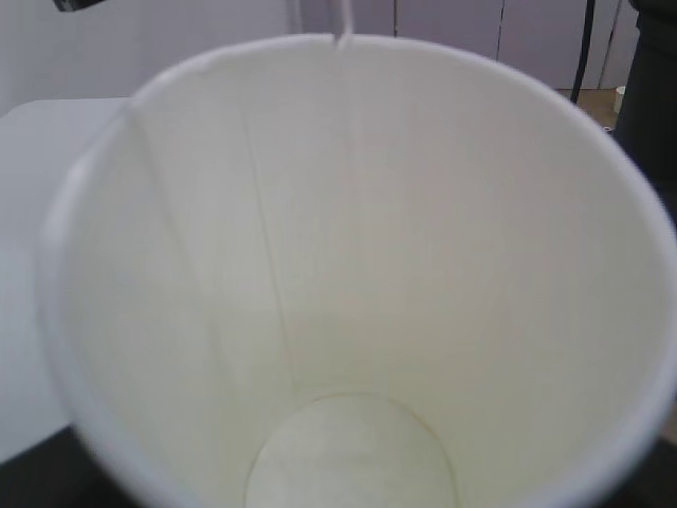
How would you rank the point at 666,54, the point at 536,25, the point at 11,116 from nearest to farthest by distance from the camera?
1. the point at 666,54
2. the point at 11,116
3. the point at 536,25

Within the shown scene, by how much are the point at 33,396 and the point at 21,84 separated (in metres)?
0.489

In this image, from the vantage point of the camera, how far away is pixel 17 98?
25.39 inches

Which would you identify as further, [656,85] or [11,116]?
[11,116]

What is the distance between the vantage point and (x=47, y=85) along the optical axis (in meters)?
0.675

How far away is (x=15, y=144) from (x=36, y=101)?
4.85 inches

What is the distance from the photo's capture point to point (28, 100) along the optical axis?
0.657m

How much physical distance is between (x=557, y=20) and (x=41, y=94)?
54.73 inches

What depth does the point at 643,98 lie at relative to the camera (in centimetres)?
33.4

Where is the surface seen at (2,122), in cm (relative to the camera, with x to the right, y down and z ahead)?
(-38.6, -13.2, 60.3)

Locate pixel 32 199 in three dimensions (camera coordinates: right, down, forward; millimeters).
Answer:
(-276, -34, 473)

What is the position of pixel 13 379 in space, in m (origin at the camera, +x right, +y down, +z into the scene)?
(-0.197, 0.086, 0.318)

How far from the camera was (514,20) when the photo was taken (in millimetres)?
1529

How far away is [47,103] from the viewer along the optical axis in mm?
636

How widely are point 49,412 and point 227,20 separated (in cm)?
74.0

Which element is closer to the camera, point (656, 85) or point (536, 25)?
point (656, 85)

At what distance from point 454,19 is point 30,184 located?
1.358 metres

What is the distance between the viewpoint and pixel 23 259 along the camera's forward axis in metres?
0.407

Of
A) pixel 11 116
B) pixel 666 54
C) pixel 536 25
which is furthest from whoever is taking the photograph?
pixel 536 25

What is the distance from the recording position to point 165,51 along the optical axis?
2.635 ft

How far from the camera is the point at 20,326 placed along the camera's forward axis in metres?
0.352

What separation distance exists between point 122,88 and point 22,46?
0.140m
